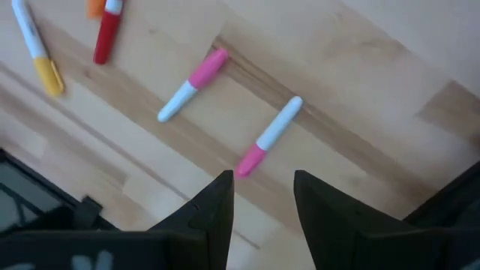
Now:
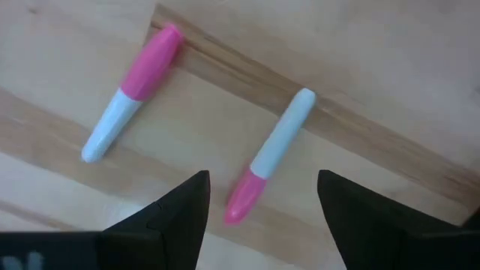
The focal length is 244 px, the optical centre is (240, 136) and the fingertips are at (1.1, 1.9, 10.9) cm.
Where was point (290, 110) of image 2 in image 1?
[285, 109]
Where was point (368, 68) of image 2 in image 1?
[340, 89]
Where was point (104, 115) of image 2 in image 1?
[175, 95]
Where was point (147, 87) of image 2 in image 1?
[203, 83]
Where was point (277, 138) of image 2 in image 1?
[275, 126]
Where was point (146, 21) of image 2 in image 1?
[209, 44]
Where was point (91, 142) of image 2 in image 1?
[164, 110]
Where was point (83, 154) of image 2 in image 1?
[158, 116]
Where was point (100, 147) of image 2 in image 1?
[169, 114]
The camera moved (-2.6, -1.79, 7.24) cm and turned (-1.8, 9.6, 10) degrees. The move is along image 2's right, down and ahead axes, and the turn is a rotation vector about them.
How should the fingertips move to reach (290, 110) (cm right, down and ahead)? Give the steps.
Match in image 1: (285, 109)
Lens distortion: small
Corrected for the turn = (285, 109) rotated by (1.8, -9.6, -10) degrees = (238, 98)
Parallax in x = 238 − 290 = -52 px
Pixels from centre = 238 − 240 = -2 px
Depth = (focal length × move right − pixels from centre × move ahead) ÷ parallax = (244 × (-2.6) − (-2) × 7.24) ÷ (-52) = (-634.4 − (-14.48)) ÷ (-52) = -619.92 ÷ (-52) = 11.9 cm
Right of the camera = (x − centre x) × depth ÷ focal length = (290 − 240) × 11.9 ÷ 244 = 2.4 cm
Down from the camera = (y − centre y) × depth ÷ focal length = (110 − 136) × 11.9 ÷ 244 = -1.3 cm
Offset = (right, down, depth) − fingertips = (2.4, -1.3, 11.9) − (1.1, 1.9, 10.9) = (1.3, -3.2, 1.0) cm
If I closed now, would that point be between the fingertips? no
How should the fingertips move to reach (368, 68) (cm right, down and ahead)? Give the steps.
Match in image 1: (340, 89)
Lens distortion: small
Corrected for the turn = (340, 89) rotated by (1.8, -9.6, -10) degrees = (286, 71)
Parallax in x = 286 − 368 = -82 px
Pixels from centre = 286 − 240 = 46 px
Depth = (focal length × move right − pixels from centre × move ahead) ÷ parallax = (244 × (-2.6) − 46 × 7.24) ÷ (-82) = (-634.4 − 333.04) ÷ (-82) = -967.44 ÷ (-82) = 11.8 cm
Right of the camera = (x − centre x) × depth ÷ focal length = (368 − 240) × 11.8 ÷ 244 = 6.2 cm
Down from the camera = (y − centre y) × depth ÷ focal length = (68 − 136) × 11.8 ÷ 244 = -3.3 cm
Offset = (right, down, depth) − fingertips = (6.2, -3.3, 11.8) − (1.1, 1.9, 10.9) = (5.1, -5.2, 0.9) cm
If I closed now, would that point be between the fingertips? no
